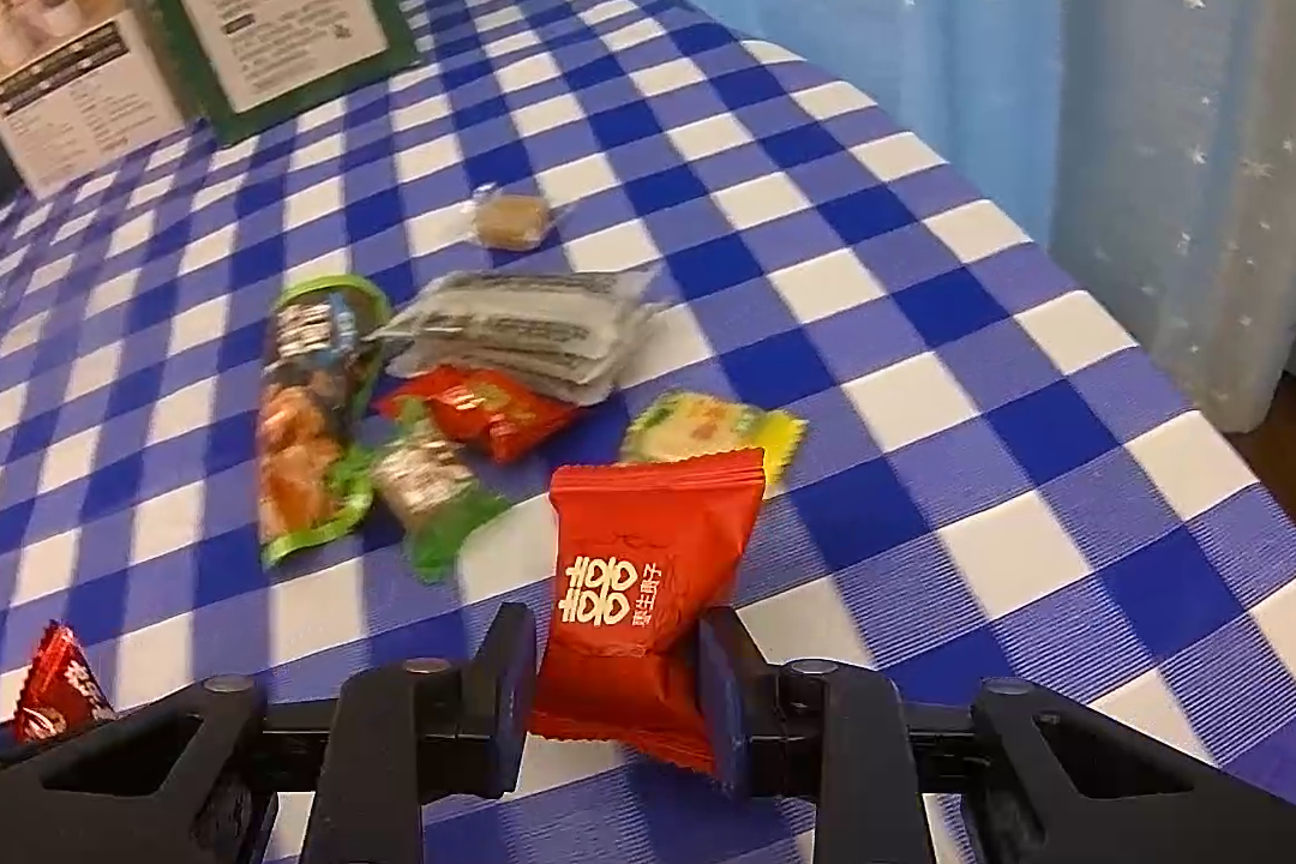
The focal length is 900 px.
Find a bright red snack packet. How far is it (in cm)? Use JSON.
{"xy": [648, 538], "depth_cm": 15.5}
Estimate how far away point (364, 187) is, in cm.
38.6
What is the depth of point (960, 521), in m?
0.206
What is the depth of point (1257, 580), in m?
0.170
